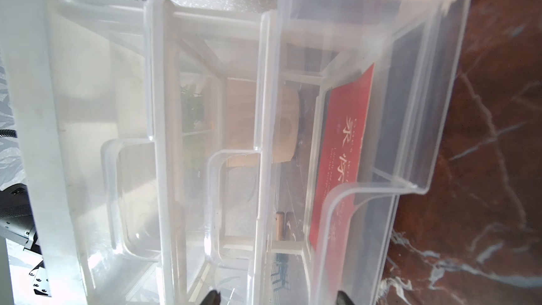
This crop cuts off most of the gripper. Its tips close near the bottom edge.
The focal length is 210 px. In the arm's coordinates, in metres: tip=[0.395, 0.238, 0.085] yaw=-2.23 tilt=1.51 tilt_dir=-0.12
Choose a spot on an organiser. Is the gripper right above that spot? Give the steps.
Organiser: pixel (171, 104)
Where the gripper would land: (437, 302)
Error right in the image ~ 0.030 m, after correcting for the viewing angle (in raw pixels, the point is left of the landing spot)
Error up in the image ~ 0.077 m
Image right, in the arm's axes = (cos(yaw), sin(yaw)) = (cos(-2.23), sin(-2.23)) = (-0.612, -0.790)
Image up, in the arm's axes = (-sin(yaw), cos(yaw)) = (0.790, -0.612)
Move = error right * image right + error up * image up = 0.030 * (-0.612, -0.790) + 0.077 * (0.790, -0.612) = (0.042, -0.071) m
New position = tip + move = (0.395, 0.238) + (0.042, -0.071) = (0.437, 0.167) m
Length of the move = sqrt(0.042**2 + (-0.071)**2) = 0.082 m
Lined up (within 0.02 m)? 0.082 >= 0.02, so no
